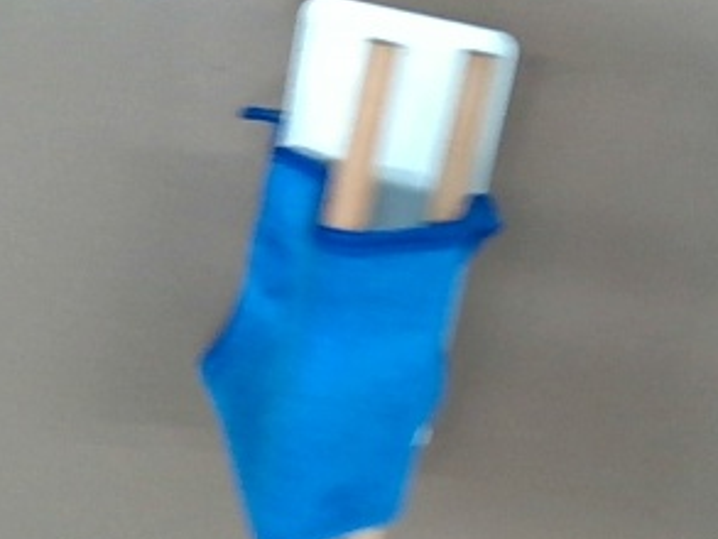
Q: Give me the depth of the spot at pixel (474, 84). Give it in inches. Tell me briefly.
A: Roughly 15.0 inches.
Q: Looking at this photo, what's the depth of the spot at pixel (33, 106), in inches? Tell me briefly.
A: It's 19.5 inches away.
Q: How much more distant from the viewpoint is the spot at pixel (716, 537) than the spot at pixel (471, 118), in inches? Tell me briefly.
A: Close to 7.7 inches.
